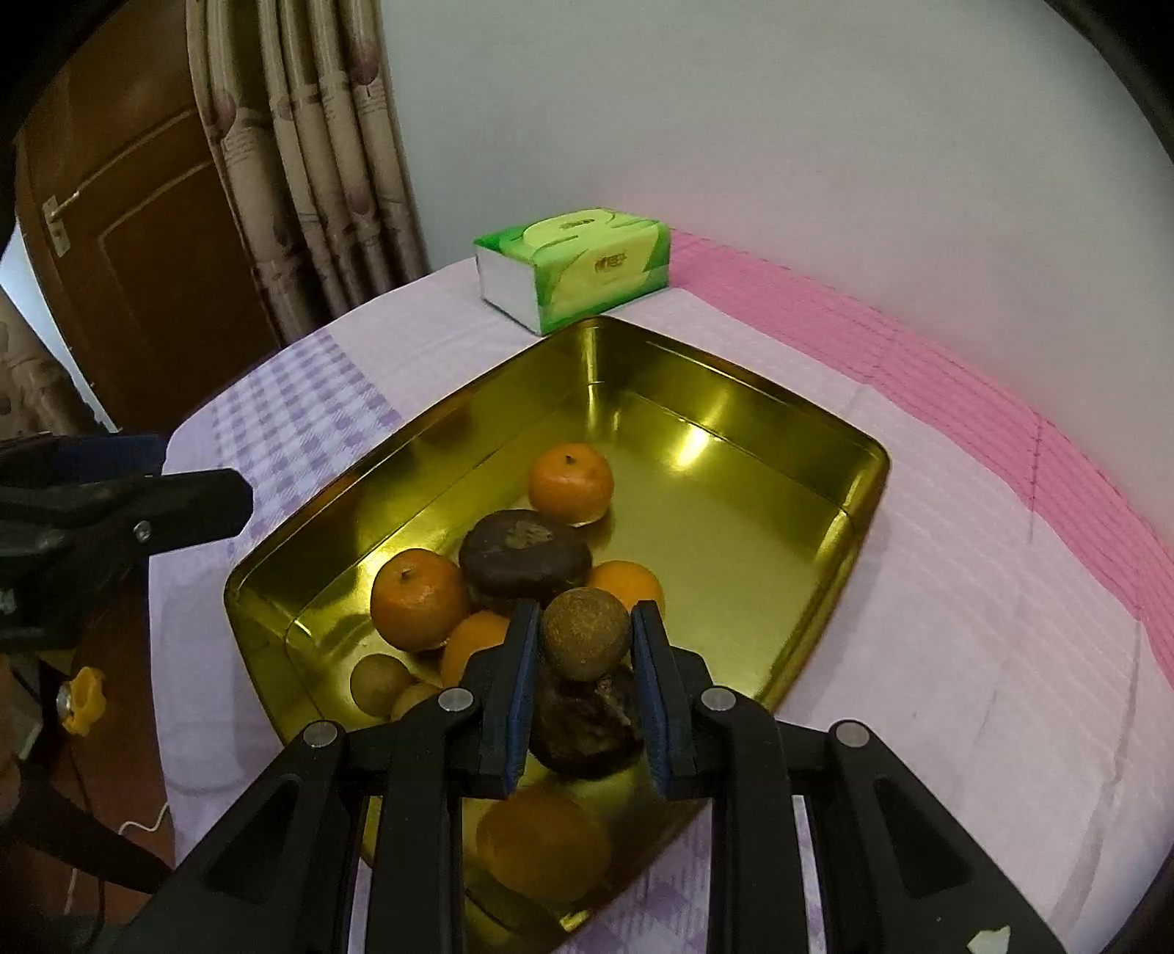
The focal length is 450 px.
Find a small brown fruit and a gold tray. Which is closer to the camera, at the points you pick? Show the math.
Small brown fruit: pixel (585, 635), depth ≈ 11.0 cm
Gold tray: pixel (734, 412), depth ≈ 22.8 cm
Comparison: 11.0 < 22.8
Closer: small brown fruit
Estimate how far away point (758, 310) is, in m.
0.341
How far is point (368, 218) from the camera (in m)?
0.894
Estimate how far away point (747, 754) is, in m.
0.062
